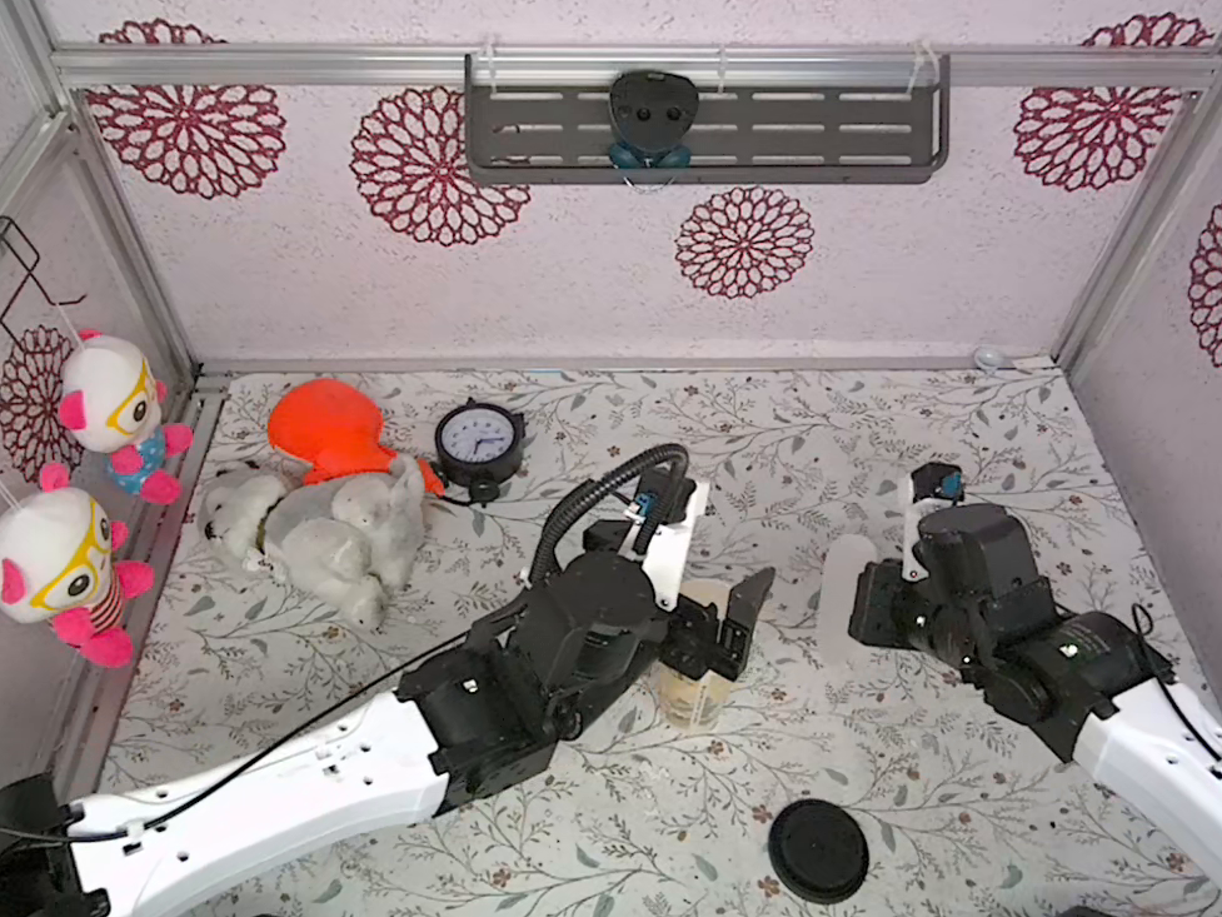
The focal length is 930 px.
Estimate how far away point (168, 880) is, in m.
0.432
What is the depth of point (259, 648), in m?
0.977
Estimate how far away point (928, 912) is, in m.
0.817
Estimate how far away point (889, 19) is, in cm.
93.2
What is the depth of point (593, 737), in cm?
91.9
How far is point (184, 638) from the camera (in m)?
0.984
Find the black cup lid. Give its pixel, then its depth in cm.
(818, 847), 83.8 cm
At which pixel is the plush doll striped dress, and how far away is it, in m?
(51, 556), 0.816 m
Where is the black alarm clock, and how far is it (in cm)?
(480, 444), 111.8 cm
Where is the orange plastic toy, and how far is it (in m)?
(334, 425), 1.081 m
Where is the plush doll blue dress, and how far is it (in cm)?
(111, 399), 94.7 cm
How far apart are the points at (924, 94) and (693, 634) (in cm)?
64.9
